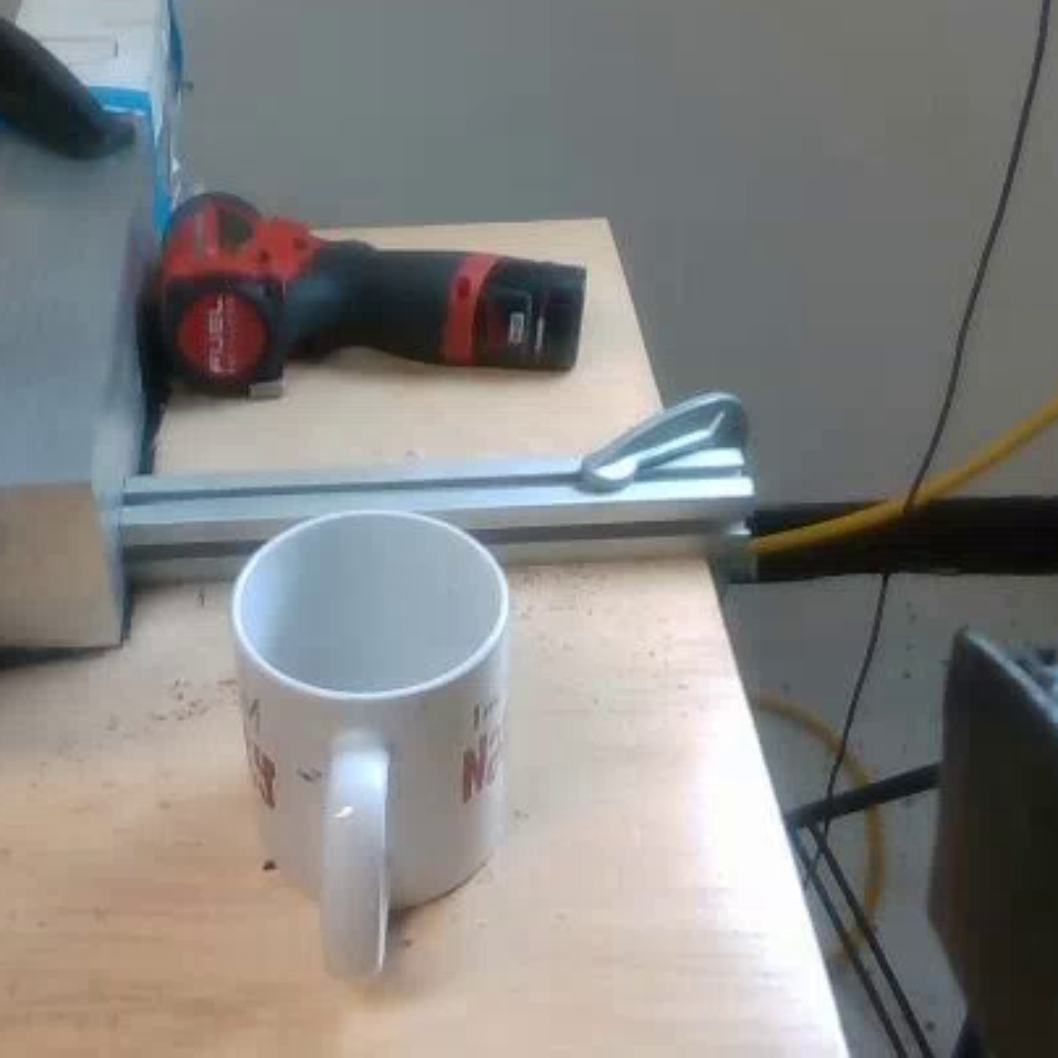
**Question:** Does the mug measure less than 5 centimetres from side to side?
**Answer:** No

